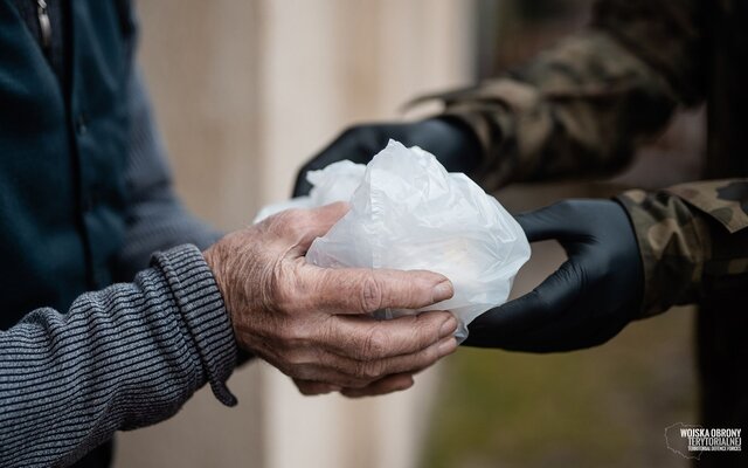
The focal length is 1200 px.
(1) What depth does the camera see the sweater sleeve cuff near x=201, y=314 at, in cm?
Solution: roughly 76.2 cm
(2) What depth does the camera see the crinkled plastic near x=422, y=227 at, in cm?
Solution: roughly 75.9 cm
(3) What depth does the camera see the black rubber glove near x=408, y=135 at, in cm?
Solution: roughly 96.9 cm
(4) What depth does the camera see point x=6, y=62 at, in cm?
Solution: roughly 79.0 cm
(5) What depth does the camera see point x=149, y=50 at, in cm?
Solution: roughly 123.3 cm
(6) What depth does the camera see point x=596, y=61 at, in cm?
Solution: roughly 112.2 cm
